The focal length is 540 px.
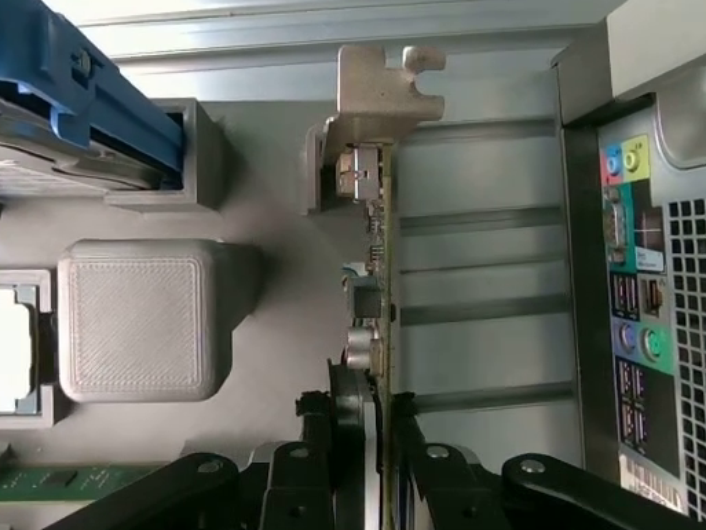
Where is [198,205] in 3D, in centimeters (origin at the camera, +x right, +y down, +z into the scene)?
(-5.7, -2.2, 19.6)

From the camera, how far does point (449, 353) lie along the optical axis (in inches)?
9.63

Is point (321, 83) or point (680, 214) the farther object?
point (321, 83)

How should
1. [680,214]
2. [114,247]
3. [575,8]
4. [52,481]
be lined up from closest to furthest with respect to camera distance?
[114,247] < [680,214] < [52,481] < [575,8]

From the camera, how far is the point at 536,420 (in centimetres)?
24.7

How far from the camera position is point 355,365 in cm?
15.7

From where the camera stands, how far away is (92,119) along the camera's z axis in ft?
0.377

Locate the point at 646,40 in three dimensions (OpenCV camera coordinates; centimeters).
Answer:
(9.0, -6.9, 16.7)

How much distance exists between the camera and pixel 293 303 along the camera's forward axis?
0.234 meters

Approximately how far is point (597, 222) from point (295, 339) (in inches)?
5.34

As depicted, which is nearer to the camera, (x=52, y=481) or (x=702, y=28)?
(x=702, y=28)

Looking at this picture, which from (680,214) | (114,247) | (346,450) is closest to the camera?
(114,247)

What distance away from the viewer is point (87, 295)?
9.1cm

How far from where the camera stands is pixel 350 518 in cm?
13.6

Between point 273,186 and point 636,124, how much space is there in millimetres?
143

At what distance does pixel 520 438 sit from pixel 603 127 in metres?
0.138

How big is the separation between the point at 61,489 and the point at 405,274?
165 mm

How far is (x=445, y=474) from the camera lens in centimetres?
10.3

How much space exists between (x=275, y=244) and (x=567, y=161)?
4.99 inches

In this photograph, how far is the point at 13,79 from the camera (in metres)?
0.080

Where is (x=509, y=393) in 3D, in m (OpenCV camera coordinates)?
(0.070, 0.057, 0.246)

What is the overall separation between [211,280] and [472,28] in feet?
0.644

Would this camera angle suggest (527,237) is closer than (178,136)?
No
